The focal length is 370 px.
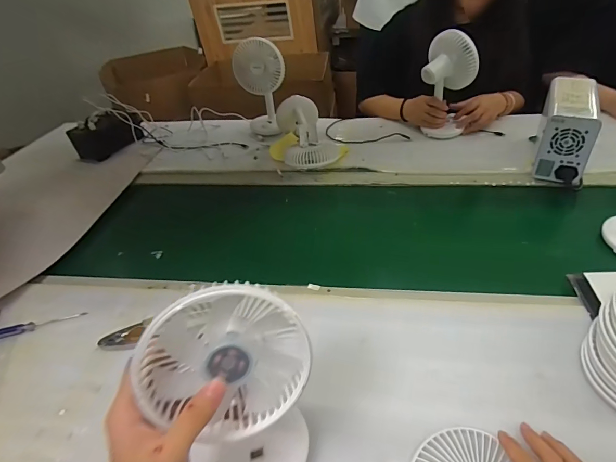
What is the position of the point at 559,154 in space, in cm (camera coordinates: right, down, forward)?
(50.1, -15.2, 69.1)

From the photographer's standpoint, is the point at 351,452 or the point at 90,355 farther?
the point at 90,355

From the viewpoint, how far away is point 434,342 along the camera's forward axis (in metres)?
0.488

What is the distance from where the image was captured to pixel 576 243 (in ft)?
2.430

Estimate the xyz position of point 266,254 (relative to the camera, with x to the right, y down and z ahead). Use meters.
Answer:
(-0.086, 0.050, 0.817)

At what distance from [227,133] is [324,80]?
2.628ft

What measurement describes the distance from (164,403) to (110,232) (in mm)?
600

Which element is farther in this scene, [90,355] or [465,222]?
[465,222]

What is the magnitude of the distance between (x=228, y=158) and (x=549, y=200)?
76.9cm

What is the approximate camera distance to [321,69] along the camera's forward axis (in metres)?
1.695

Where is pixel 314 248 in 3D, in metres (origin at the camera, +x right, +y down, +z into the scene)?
(0.018, 0.041, 0.851)

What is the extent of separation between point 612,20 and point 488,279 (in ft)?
2.766

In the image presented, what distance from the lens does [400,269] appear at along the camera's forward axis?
0.898m

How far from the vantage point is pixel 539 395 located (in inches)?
16.65

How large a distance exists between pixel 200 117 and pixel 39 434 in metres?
0.824

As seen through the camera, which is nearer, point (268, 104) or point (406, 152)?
point (406, 152)

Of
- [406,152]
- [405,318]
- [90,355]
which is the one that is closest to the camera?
[405,318]

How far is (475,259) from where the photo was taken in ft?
2.822

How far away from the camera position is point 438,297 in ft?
1.810

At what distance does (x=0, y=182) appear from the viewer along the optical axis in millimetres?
1008

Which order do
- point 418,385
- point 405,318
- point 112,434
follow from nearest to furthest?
point 112,434, point 418,385, point 405,318

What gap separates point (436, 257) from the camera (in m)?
0.882

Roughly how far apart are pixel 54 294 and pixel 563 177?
0.981 m
